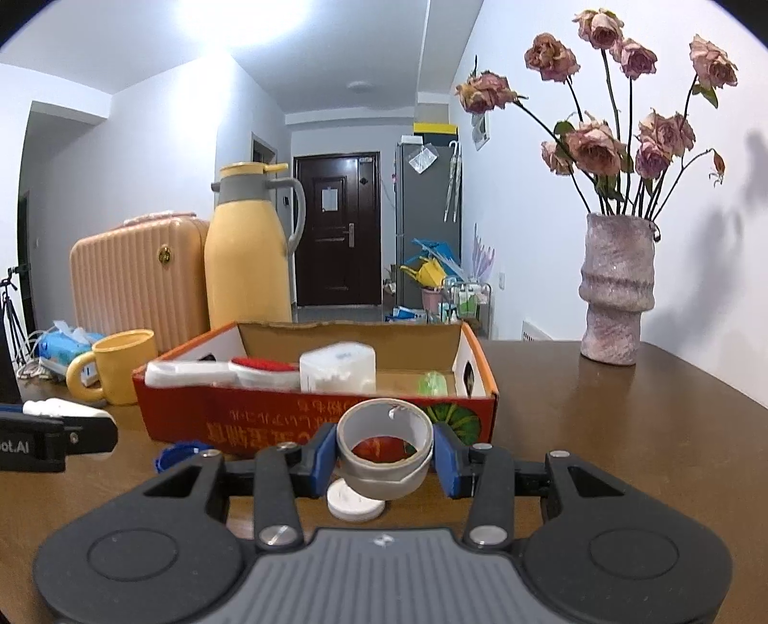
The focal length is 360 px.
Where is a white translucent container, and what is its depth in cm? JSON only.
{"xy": [342, 367], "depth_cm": 28.3}
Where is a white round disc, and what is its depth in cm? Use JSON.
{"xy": [348, 505], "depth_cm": 22.5}
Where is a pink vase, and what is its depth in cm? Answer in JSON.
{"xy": [617, 271], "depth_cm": 45.2}
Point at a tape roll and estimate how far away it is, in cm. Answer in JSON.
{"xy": [377, 416], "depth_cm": 15.7}
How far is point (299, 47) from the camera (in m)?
2.241
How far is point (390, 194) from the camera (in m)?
4.371
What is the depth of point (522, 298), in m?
1.545
